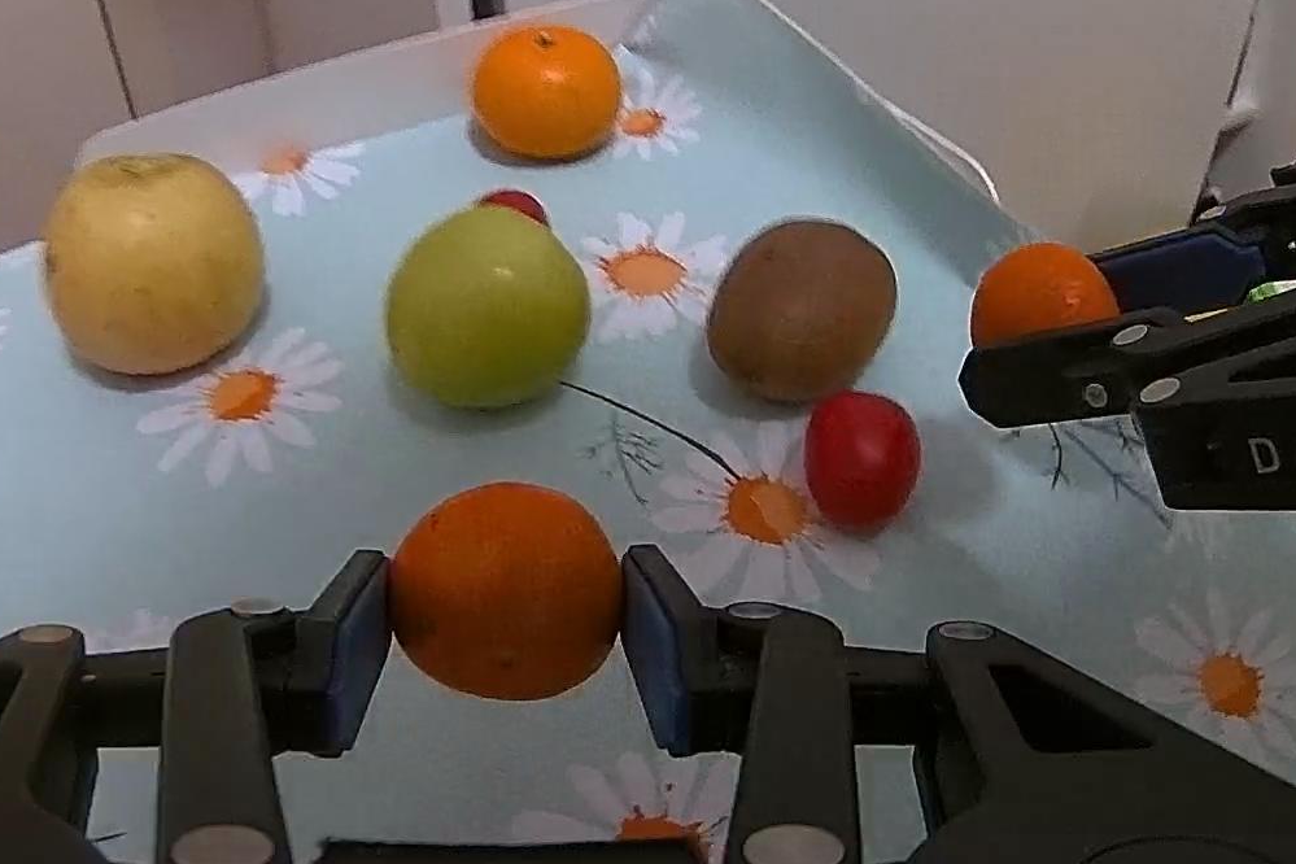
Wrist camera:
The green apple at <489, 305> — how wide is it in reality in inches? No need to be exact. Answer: Approximately 2 inches.
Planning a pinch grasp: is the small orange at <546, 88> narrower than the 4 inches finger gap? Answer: Yes.
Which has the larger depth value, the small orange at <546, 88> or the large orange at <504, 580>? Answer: The small orange.
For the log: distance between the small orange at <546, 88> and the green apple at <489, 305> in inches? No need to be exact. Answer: Approximately 6 inches.
